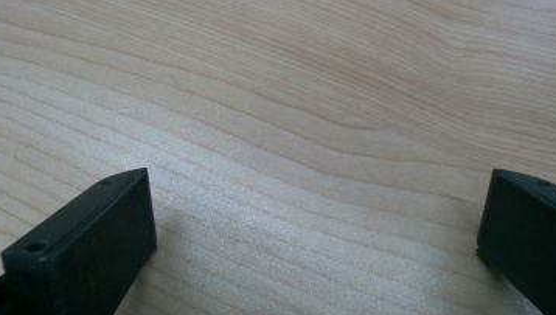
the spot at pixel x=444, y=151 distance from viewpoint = 107 mm
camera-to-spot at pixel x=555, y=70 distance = 120 mm
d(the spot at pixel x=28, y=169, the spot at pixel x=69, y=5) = 77 mm
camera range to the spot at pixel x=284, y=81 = 122 mm
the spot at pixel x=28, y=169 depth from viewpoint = 109 mm
